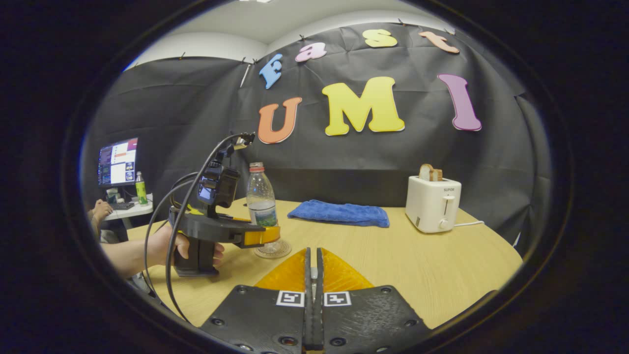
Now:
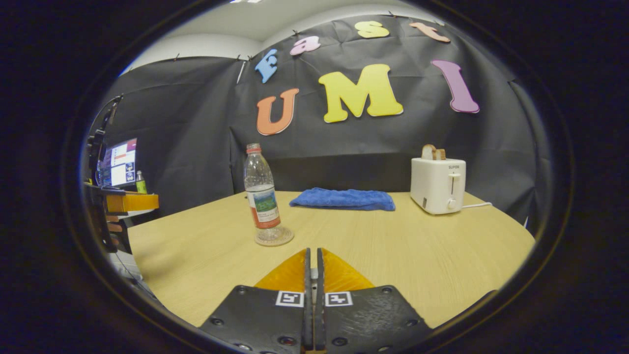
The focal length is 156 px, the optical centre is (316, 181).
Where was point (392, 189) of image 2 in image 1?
[388, 203]
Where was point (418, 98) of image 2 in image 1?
[420, 115]
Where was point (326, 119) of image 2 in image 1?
[327, 131]
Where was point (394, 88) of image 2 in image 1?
[397, 103]
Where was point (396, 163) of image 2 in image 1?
[393, 180]
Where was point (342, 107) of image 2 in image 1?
[344, 121]
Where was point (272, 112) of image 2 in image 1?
[274, 120]
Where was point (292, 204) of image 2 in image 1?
[290, 216]
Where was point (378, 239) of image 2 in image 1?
[370, 257]
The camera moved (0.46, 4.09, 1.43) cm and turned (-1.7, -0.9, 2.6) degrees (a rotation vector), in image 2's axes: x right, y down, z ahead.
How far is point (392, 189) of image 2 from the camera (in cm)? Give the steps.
Match in image 1: (388, 203)
Lens distortion: small
Without the rotation = (388, 203) rotated by (1.7, 0.9, -2.6) degrees = (392, 195)
Shift in y = 195 - 189 = 6 px, too small to triangulate
Depth ≈ 60.4 cm
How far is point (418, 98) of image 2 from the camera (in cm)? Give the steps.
Match in image 1: (420, 115)
Lens distortion: too large to triangulate
Depth ≈ 45.1 cm
